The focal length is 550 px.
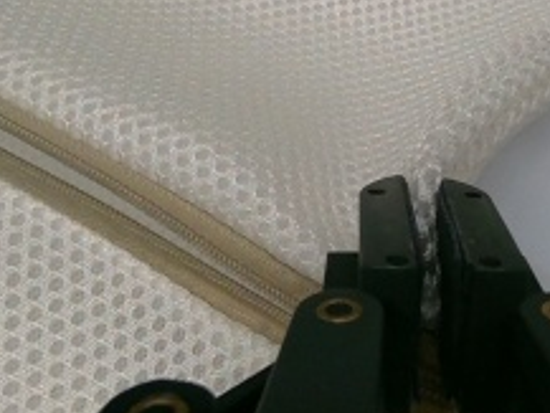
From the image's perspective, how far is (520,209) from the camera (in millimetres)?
150

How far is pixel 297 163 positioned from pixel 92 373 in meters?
0.07

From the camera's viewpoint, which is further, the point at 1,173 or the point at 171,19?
the point at 171,19

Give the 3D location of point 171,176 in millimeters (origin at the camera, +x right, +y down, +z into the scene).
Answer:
(-21, -7, 124)

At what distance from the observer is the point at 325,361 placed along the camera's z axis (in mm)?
62

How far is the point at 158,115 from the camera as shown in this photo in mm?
137

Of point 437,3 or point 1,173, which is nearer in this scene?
point 1,173

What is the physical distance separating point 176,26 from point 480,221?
13.2 cm

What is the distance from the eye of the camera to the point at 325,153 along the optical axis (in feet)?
0.48

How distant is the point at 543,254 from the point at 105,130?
116mm

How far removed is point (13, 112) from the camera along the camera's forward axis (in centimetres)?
14.5

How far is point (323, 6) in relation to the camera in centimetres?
18.3

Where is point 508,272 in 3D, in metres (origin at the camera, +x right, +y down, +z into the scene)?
(0.031, 0.009, 0.070)

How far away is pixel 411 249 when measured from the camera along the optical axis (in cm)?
8.0

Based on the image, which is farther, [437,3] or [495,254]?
[437,3]

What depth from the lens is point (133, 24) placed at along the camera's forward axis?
0.18m

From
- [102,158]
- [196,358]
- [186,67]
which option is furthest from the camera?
[186,67]

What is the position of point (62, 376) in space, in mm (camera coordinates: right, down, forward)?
(-38, 31, 108)

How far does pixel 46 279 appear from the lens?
12.0 centimetres

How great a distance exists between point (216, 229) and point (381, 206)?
3.6cm

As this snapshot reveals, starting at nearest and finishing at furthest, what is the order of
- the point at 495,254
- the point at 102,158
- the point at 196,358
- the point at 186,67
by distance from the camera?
the point at 495,254 → the point at 196,358 → the point at 102,158 → the point at 186,67

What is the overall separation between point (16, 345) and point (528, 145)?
141 millimetres

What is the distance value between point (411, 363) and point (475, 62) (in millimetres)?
112
